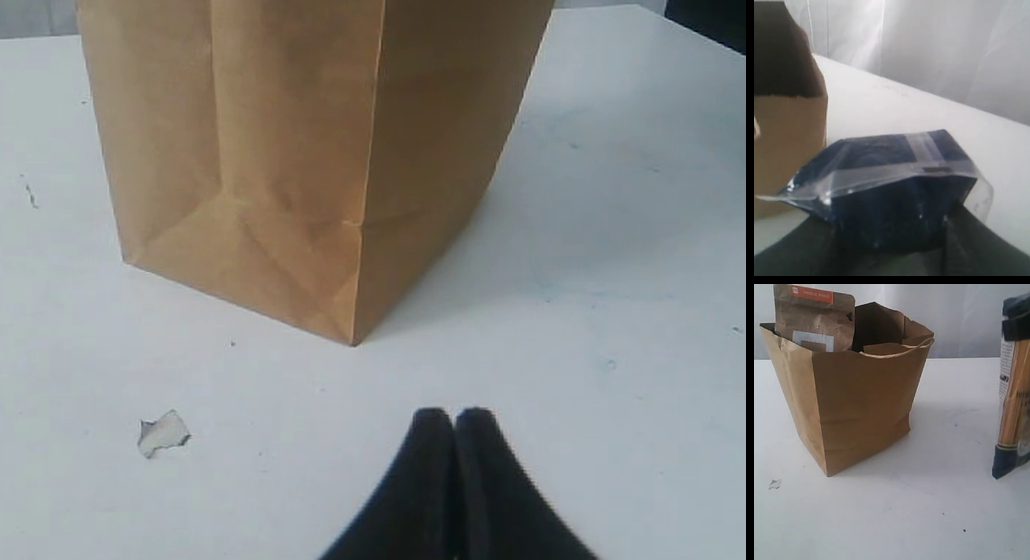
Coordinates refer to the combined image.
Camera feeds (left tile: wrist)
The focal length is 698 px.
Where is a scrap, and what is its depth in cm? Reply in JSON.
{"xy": [163, 431], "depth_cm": 24.5}
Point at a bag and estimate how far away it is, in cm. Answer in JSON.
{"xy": [301, 113], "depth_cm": 23.2}
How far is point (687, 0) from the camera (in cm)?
94.8
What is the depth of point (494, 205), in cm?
39.1
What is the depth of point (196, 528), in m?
0.218
